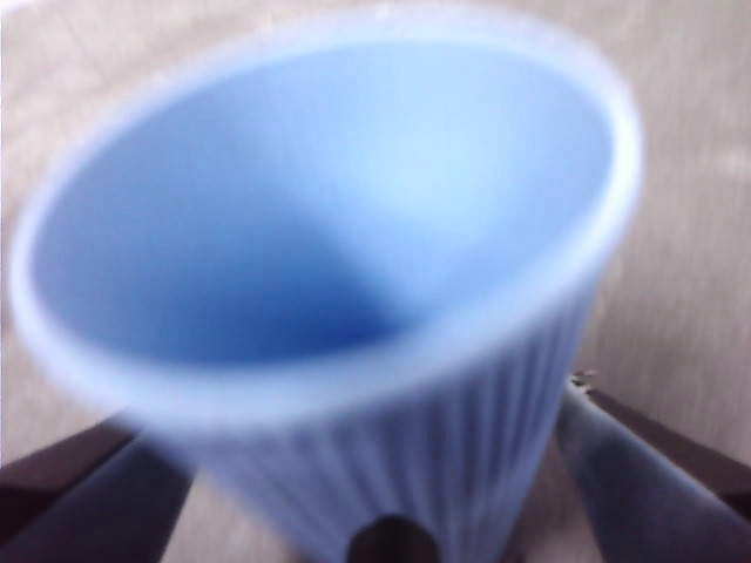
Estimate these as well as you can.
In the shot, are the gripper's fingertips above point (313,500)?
Yes.

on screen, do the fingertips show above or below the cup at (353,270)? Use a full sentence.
The fingertips appear below the cup at (353,270) in the photo.

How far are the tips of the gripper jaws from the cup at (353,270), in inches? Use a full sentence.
The gap from the gripper tips to the cup at (353,270) is around 1 inch.

